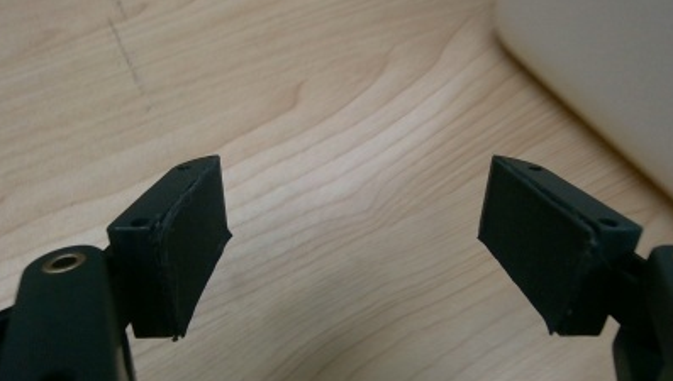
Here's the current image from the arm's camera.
What distance separates the point at [338, 378] from the camera? Tell me briefly.
Answer: 12.5 cm from the camera.
what is distance of the point at [302, 46] to the camera
Tell me briefly.
Answer: About 20.0 cm.
what is distance of the point at [487, 324] to the camera
Tell me briefly.
Answer: About 13.7 cm.
At what distance from the camera does the point at [19, 14] appear? Tell me briefly.
Answer: I'd say 19.9 cm.
Which sits in front relative to the camera, the point at [187, 92] or the point at [31, 215]? Tell me briefly.
Answer: Should be the point at [31, 215].
From this vantage point, how far off is the point at [556, 85]? Tell me briefly.
Answer: About 18.2 cm.
